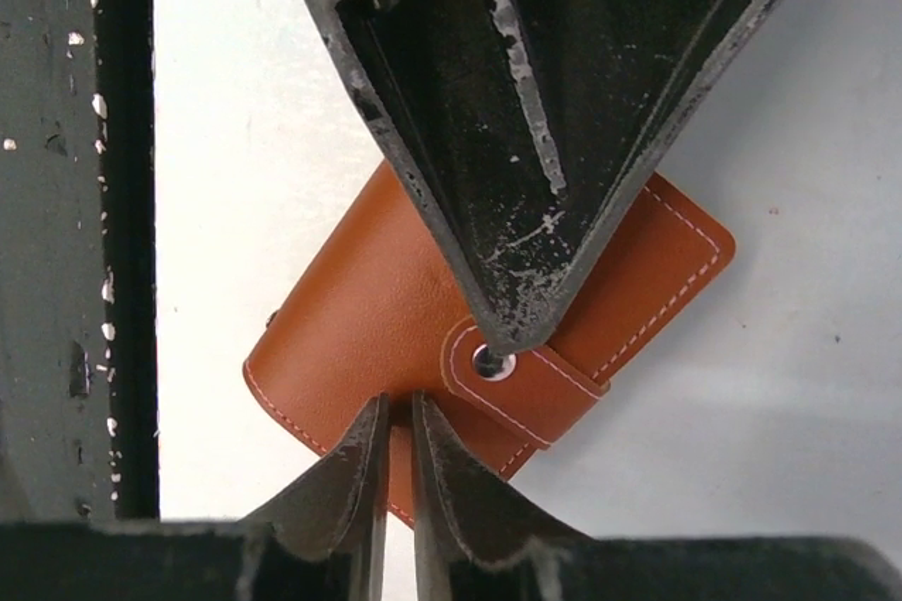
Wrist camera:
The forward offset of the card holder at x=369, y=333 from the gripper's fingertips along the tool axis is 0.011 meters.
